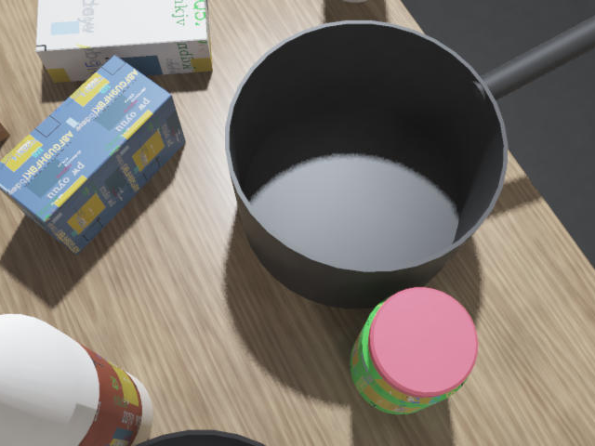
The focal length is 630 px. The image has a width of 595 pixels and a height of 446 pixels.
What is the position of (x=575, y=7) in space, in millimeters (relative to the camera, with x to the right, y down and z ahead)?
(739, -571, 1661)

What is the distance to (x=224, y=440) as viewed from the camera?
42.2 cm

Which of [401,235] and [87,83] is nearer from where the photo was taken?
[87,83]

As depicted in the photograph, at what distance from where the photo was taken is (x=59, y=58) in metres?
0.557

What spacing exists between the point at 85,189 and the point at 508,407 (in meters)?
0.364

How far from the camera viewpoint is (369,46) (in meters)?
0.505

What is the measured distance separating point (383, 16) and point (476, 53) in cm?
106.9

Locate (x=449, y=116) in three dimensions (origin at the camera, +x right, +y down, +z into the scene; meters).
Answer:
(0.127, -0.089, 0.524)

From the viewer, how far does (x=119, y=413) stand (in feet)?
1.272

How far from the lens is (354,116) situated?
22.78 inches

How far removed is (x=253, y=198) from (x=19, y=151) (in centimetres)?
18.5

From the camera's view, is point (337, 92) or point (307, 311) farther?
point (337, 92)

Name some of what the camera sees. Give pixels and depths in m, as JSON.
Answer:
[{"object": "box", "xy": [91, 154], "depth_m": 0.478}, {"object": "jar", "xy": [414, 351], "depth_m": 0.395}, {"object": "pot", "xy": [379, 150], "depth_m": 0.566}]

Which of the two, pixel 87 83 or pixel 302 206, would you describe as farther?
pixel 302 206

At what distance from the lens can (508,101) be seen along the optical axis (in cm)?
155.2

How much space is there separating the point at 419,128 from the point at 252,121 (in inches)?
6.28

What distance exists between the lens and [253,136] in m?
0.532

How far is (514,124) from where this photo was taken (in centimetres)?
152.9
